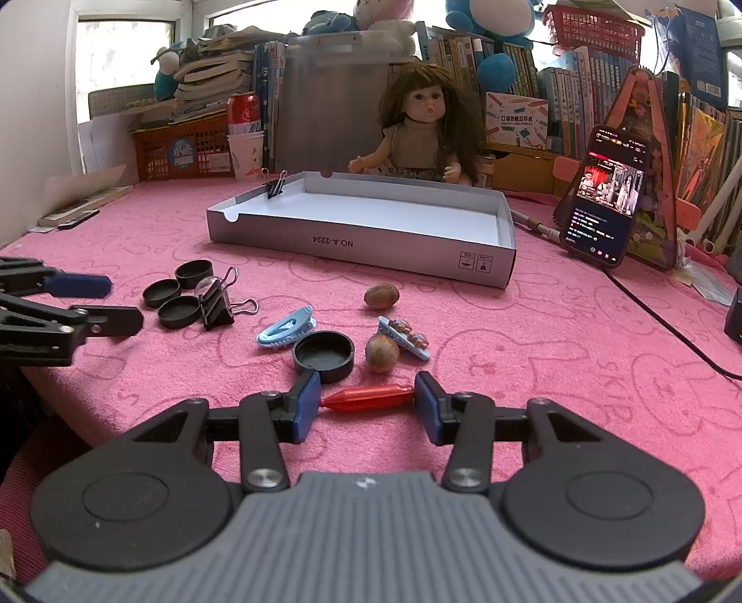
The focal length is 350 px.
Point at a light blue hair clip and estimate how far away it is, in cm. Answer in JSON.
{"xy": [285, 332], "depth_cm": 19.7}
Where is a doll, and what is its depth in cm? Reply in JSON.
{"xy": [425, 135], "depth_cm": 50.6}
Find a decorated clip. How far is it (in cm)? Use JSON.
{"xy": [403, 341], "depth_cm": 19.2}
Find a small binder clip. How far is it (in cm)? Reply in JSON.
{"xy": [276, 185], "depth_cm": 43.3}
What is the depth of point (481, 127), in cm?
50.9
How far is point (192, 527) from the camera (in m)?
0.040
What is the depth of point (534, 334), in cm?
21.4
